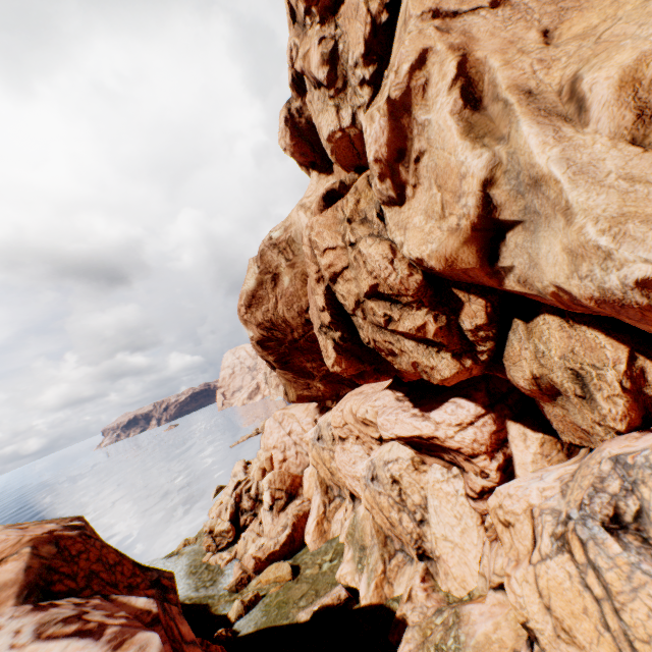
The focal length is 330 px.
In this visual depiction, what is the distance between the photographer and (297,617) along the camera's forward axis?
1994 centimetres

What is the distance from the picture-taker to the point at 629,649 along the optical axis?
19.1ft

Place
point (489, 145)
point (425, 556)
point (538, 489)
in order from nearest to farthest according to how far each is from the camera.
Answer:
point (489, 145)
point (538, 489)
point (425, 556)

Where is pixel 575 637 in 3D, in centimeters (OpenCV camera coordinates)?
(524, 655, 686)

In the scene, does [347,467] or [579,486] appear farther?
[347,467]

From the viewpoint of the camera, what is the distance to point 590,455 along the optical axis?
321 inches

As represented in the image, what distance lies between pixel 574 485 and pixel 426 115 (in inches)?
389

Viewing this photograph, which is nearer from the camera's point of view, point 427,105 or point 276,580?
point 427,105

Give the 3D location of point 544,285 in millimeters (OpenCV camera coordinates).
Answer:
(4512, -831, 6730)

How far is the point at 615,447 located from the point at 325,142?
14.9 m

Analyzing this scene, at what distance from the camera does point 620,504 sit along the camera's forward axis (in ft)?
21.9

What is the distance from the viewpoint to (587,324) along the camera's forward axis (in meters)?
8.32

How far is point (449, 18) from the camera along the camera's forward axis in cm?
870

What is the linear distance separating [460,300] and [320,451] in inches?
942

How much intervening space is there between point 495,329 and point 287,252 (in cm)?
1628

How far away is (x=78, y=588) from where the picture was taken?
33.3 feet

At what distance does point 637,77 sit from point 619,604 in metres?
9.21

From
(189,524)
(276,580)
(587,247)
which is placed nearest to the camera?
(587,247)

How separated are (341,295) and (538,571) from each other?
9868 millimetres

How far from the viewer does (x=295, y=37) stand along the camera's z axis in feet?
47.6

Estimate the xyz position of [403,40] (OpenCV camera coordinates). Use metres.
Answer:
(2.08, -7.64, 8.72)

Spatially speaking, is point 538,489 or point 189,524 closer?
point 538,489

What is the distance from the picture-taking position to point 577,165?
17.3ft
